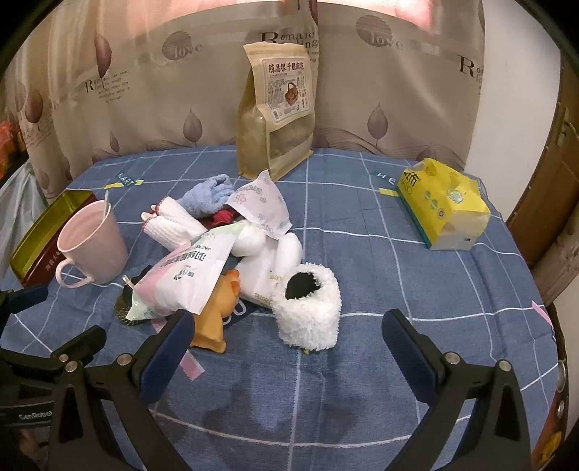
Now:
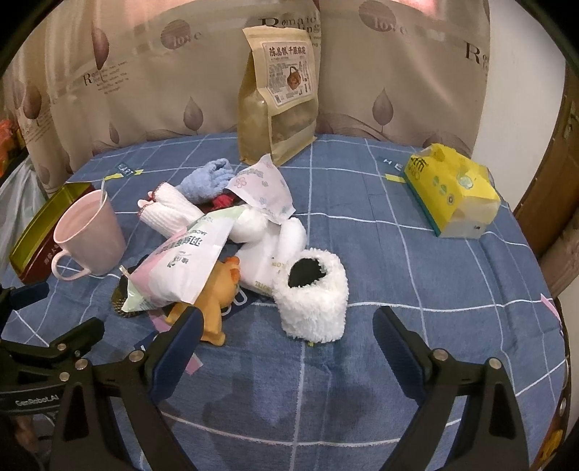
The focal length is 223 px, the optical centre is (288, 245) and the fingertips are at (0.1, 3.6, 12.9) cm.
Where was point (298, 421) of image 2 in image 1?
[294, 423]
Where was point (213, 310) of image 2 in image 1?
[215, 320]
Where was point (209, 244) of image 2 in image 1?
[213, 258]
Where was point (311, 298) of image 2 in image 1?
[306, 309]
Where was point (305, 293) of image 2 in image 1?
[301, 305]
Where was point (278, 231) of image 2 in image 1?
[275, 246]
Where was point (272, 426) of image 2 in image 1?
[270, 428]
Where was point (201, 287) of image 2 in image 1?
[206, 299]
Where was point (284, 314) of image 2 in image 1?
[281, 324]
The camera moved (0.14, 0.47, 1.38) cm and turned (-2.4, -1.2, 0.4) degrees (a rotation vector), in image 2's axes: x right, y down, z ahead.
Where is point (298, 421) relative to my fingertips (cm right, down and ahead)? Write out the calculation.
In image 1: (294, 423)
Lens distortion: too large to triangulate
Depth by eye: about 12.8 cm
Right of the camera: about 0.7 cm
Down from the camera: about 13.1 cm
Offset = (right, down, depth) - fingertips = (0.7, 13.1, 12.8) - (0.1, 3.6, 12.9) = (0.6, 9.5, -0.1) cm
Would the fingertips close on that exact spot? no
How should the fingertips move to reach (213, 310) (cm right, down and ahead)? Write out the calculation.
In image 1: (215, 320)
Lens distortion: small
Corrected for the turn = (215, 320) rotated by (2.4, 1.2, -0.4) degrees = (222, 310)
Disparity in x = 222 - 213 = 9 px, too small to triangulate
Depth by eye: about 16.1 cm
Right of the camera: about -5.9 cm
Down from the camera: about 5.0 cm
Offset = (right, down, depth) - fingertips = (-5.9, 5.0, 16.1) - (0.1, 3.6, 12.9) = (-6.0, 1.4, 3.2) cm
Would the fingertips close on that exact spot? no
